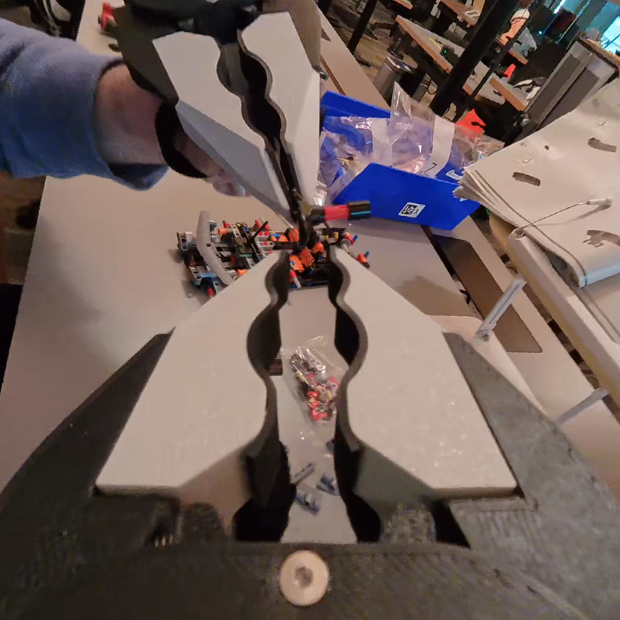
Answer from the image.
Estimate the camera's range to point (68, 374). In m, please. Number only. 0.335
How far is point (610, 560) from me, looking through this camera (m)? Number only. 0.057
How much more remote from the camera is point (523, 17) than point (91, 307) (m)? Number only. 3.537
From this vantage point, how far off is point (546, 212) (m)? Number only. 0.450
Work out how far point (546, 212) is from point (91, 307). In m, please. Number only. 0.478
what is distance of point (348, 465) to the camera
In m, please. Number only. 0.079
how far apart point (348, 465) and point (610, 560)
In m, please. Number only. 0.040
